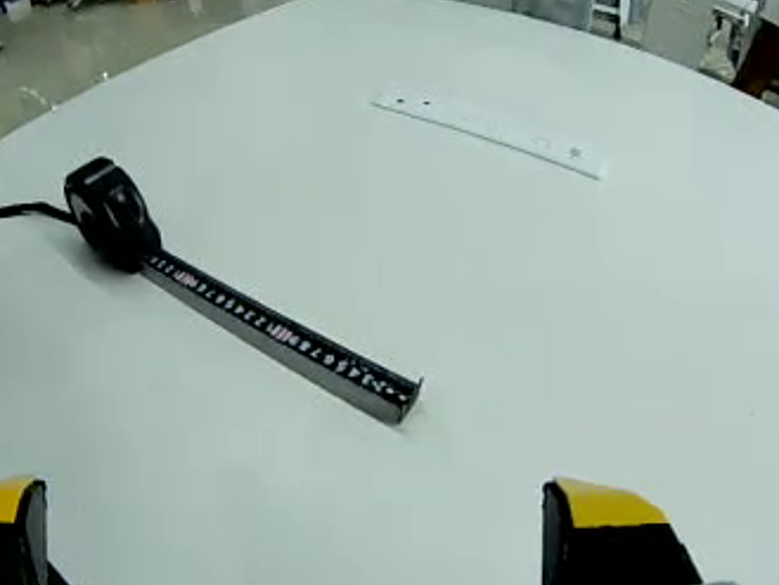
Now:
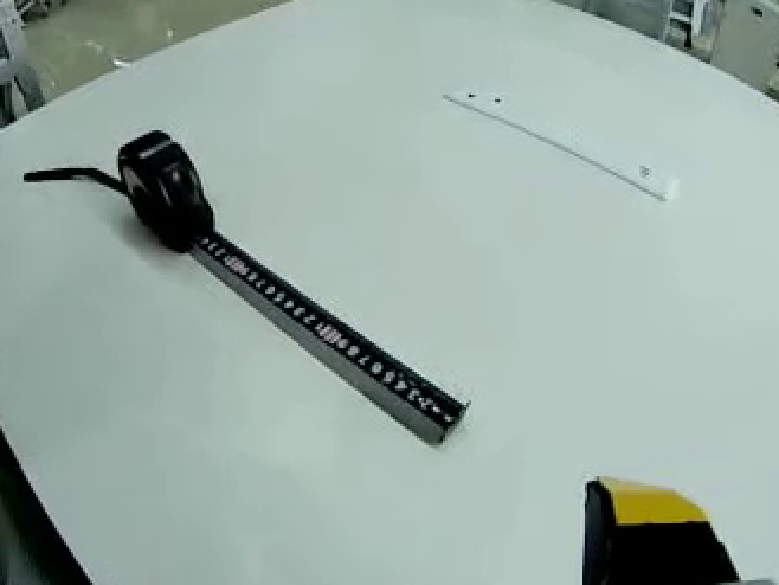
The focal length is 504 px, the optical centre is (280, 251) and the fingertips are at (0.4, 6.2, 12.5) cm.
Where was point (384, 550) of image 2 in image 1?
[359, 532]
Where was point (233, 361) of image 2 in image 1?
[193, 370]
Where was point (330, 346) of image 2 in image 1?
[283, 345]
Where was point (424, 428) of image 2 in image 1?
[382, 411]
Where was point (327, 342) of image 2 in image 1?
[280, 340]
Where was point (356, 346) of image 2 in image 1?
[307, 341]
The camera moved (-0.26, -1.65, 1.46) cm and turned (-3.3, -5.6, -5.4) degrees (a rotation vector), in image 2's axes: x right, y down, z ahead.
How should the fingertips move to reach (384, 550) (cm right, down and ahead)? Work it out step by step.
In image 1: (359, 532)
Lens distortion: too large to triangulate
Estimated depth ≈ 23.6 cm
Right of the camera ≈ 5.7 cm
Down from the camera ≈ 16.3 cm
From the fingertips = (right, down, depth) − fingertips = (5.7, 16.3, 23.6) − (0.4, 6.2, 12.5) = (5.3, 10.1, 11.1) cm
Between the fingers? no
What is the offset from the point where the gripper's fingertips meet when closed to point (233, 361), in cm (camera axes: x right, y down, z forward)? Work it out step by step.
In image 1: (193, 370)
Lens distortion: small
With the camera's turn undone = (193, 370) rotated by (3.3, 5.6, 5.4) degrees = (235, 332)
Disparity in y = 332 − 361 = -29 px
Pixels from centre = 332 − 251 = 81 px
Depth = (focal length × move down − pixels from centre × move ahead) / disparity = (504 × (-1.65) − 81 × 1.46) / (-29) = (-831.6 − 118.26) / (-29) = -949.86 / (-29) = 32.8 cm
Right of the camera ≈ -3.2 cm
Down from the camera ≈ 7.3 cm
From the fingertips = (right, down, depth) − fingertips = (-3.2, 7.3, 32.8) − (0.4, 6.2, 12.5) = (-3.6, 1.1, 20.3) cm
Between the fingers? no
